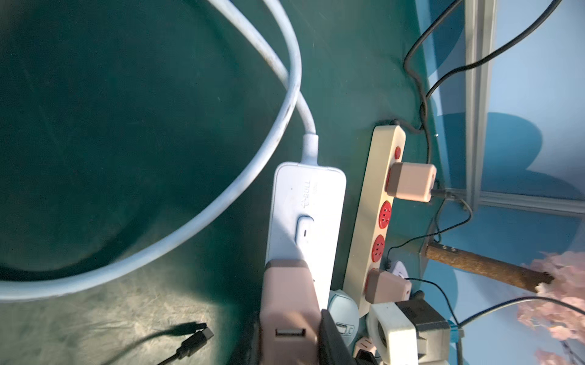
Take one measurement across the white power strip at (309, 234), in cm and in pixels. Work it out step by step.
True size ≈ 3.6 cm
Edges: (269, 229), (337, 239)
Size in the image = √((337 - 269)² + (239 - 229)²) = 69 px
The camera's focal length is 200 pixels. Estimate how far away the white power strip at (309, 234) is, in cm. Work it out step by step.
Depth = focal length · true size / size in the image = 200 · 3.6 / 69 = 10.4 cm
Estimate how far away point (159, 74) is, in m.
0.10
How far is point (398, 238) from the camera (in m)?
0.43
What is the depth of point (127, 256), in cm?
10.7
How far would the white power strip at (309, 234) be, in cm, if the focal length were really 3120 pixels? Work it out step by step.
Depth = focal length · true size / size in the image = 3120 · 3.6 / 69 = 162.8 cm
